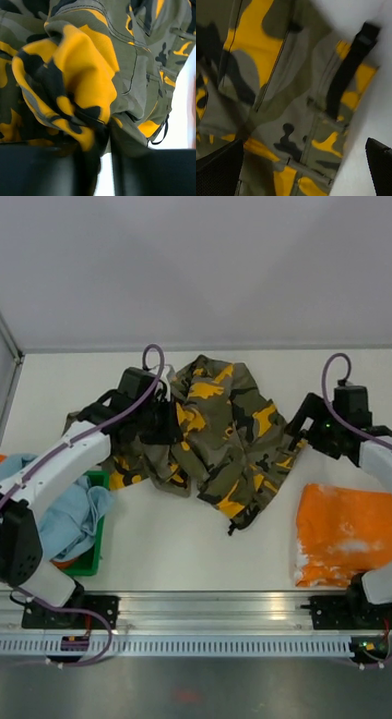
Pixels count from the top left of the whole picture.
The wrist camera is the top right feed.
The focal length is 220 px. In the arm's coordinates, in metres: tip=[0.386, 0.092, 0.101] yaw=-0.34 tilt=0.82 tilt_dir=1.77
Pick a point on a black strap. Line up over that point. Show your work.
Black strap: at (352, 63)
Spot straight below the gripper: (341, 122)
Offset right in the image ≈ 0.009 m
Offset up in the image ≈ 0.057 m
Image right, in the arm's axes = (cos(yaw), sin(yaw)) = (cos(-0.34), sin(-0.34)) = (0.943, -0.333)
Image up, in the arm's axes = (-sin(yaw), cos(yaw)) = (0.333, 0.943)
Move = offset right * image right + offset up * image up = 0.009 * (0.943, -0.333) + 0.057 * (0.333, 0.943) = (0.027, 0.051) m
Target = tip + move = (0.386, 0.092) + (0.027, 0.051) = (0.413, 0.143) m
Length of the move = sqrt(0.027^2 + 0.051^2) = 0.058 m
Lined up before the move (within 0.02 m)? 0.058 >= 0.02, so no
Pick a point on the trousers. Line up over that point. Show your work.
Trousers: at (263, 109)
Spot straight below the gripper: (341, 122)
Offset right in the image ≈ -0.097 m
Offset up in the image ≈ 0.007 m
Image right, in the arm's axes = (cos(yaw), sin(yaw)) = (cos(-0.34), sin(-0.34)) = (0.943, -0.333)
Image up, in the arm's axes = (-sin(yaw), cos(yaw)) = (0.333, 0.943)
Move = offset right * image right + offset up * image up = -0.097 * (0.943, -0.333) + 0.007 * (0.333, 0.943) = (-0.089, 0.039) m
Target = tip + move = (0.386, 0.092) + (-0.089, 0.039) = (0.297, 0.131) m
Length of the move = sqrt((-0.089)^2 + 0.039^2) = 0.097 m
Lined up before the move (within 0.02 m)? 0.097 >= 0.02, so no
